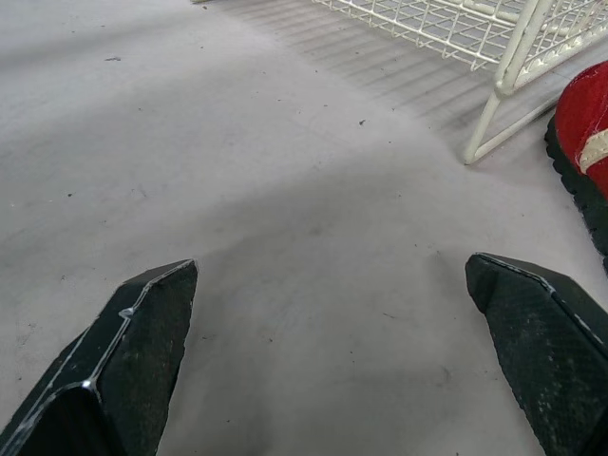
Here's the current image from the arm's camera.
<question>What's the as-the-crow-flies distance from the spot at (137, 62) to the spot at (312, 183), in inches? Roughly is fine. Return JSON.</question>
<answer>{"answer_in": 6}</answer>
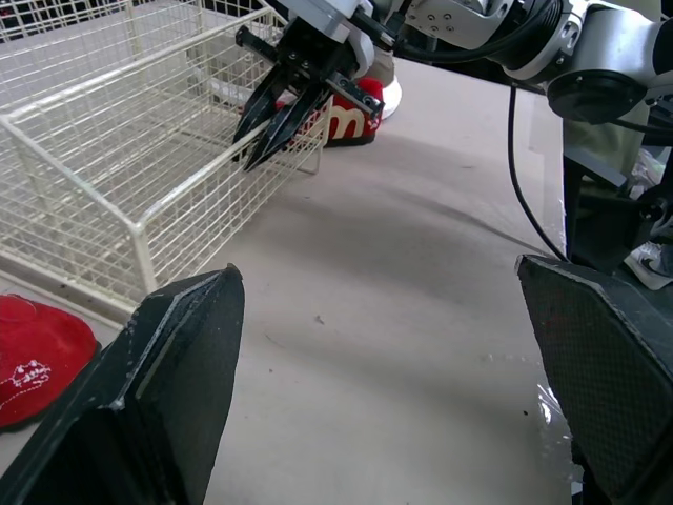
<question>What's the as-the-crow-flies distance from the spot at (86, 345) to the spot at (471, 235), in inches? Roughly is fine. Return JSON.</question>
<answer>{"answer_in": 12}</answer>
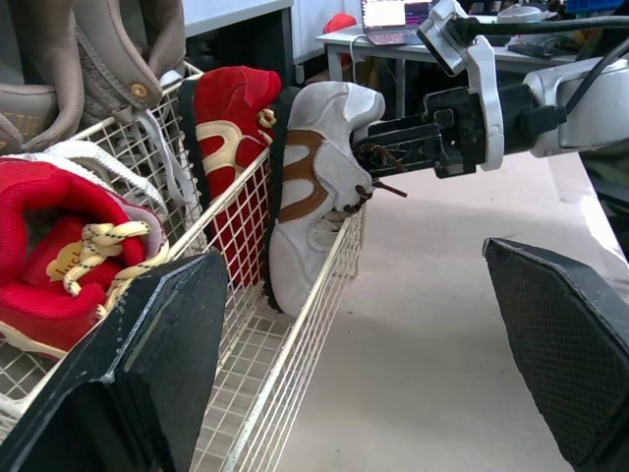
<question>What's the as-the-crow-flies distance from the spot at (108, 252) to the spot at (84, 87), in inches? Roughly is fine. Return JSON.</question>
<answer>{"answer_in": 5}</answer>
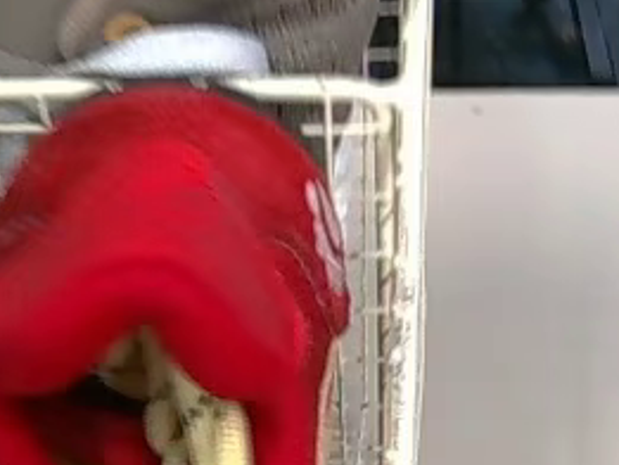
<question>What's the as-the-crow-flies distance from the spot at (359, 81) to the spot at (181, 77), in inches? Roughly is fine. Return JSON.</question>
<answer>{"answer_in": 1}</answer>
